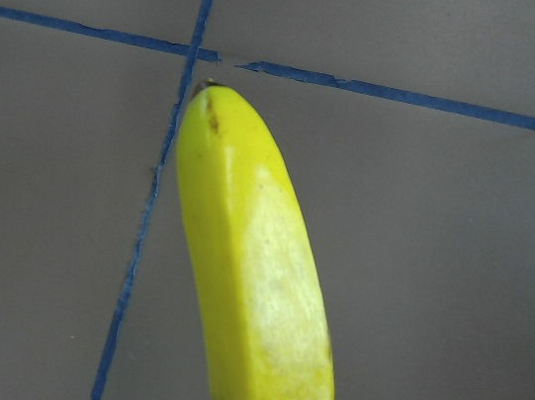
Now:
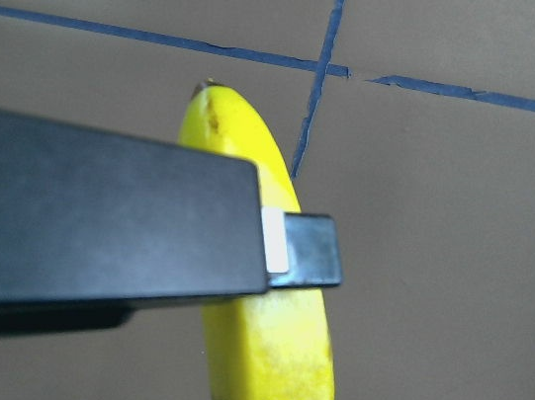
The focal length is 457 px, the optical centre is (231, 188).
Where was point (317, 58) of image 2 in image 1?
[189, 42]
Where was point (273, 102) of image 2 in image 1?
[145, 87]
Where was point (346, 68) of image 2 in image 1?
[216, 53]
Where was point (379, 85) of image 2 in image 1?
[247, 71]
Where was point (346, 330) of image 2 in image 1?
hidden
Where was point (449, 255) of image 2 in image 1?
hidden
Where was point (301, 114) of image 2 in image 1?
[171, 99]
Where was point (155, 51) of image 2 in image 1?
[29, 32]
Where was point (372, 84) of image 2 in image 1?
[240, 70]
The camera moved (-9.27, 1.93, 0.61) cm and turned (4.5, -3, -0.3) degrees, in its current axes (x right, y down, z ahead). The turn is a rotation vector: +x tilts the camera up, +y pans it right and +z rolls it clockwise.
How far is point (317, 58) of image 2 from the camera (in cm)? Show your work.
In image 1: (189, 42)
Lens distortion: small
Without the rotation = (189, 42) rotated by (-4.5, 3, 0.3) degrees = (214, 81)
Disparity in x = 214 - 317 = -103 px
Pixels from centre = 214 - 231 = -17 px
Depth = (focal length * move right - pixels from centre * move ahead) / disparity = (457 * (-9.27) - (-17) * 0.61) / (-103) = (-4236.39 - (-10.37)) / (-103) = -4226.02 / (-103) = 41.0 cm
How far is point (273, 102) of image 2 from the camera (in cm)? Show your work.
In image 1: (145, 87)
Lens distortion: small
Without the rotation = (145, 87) rotated by (-4.5, 3, 0.3) degrees = (171, 124)
Disparity in x = 171 - 273 = -102 px
Pixels from centre = 171 - 231 = -60 px
Depth = (focal length * move right - pixels from centre * move ahead) / disparity = (457 * (-9.27) - (-60) * 0.61) / (-102) = (-4236.39 - (-36.6)) / (-102) = -4199.79 / (-102) = 41.2 cm
